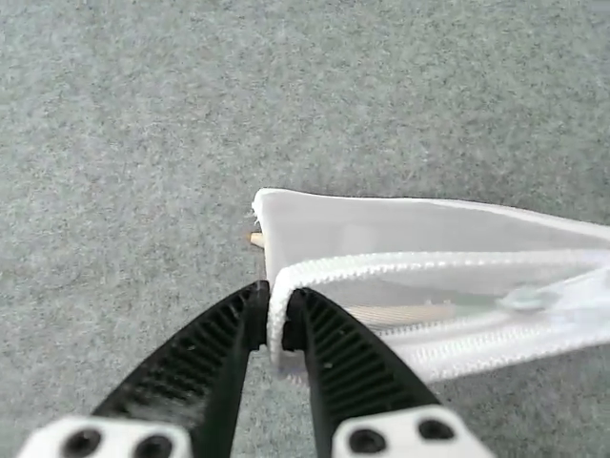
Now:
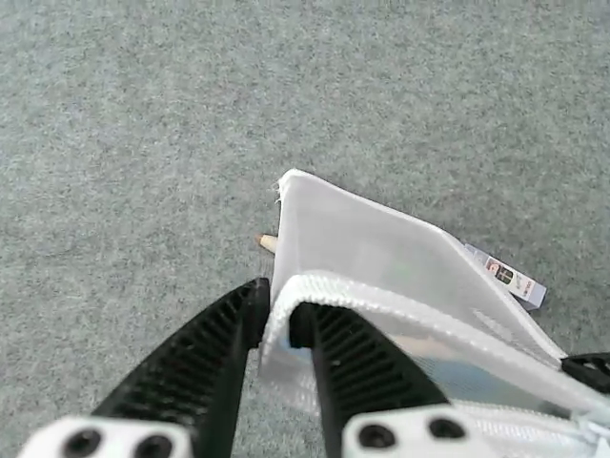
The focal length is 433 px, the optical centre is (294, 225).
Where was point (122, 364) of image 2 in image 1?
hidden
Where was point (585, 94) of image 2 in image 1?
[540, 45]
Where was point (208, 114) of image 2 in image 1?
[183, 131]
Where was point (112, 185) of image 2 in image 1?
[105, 212]
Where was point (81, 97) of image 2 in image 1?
[63, 137]
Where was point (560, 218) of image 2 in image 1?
[536, 168]
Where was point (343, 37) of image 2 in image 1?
[299, 35]
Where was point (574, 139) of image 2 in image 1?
[537, 91]
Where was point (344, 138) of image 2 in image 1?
[315, 130]
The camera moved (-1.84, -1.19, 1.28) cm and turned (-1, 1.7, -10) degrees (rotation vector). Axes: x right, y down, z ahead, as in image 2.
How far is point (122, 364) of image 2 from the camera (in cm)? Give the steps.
Same point in image 1: hidden, so can't triangulate
Depth ~ 27.8 cm
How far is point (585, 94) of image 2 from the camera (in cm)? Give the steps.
Same point in image 1: (540, 45)
Lens distortion: small
Without the rotation = (540, 45) rotated by (1, -1.7, 10) degrees = (553, 83)
Parallax in x = 553 - 585 = -32 px
Pixels from centre = 553 - 294 = 259 px
Depth = (focal length * move right - pixels from centre * move ahead) / parallax = (433 * (-1.84) - 259 * 1.28) / (-32) = (-796.72 - 331.52) / (-32) = -1128.24 / (-32) = 35.3 cm
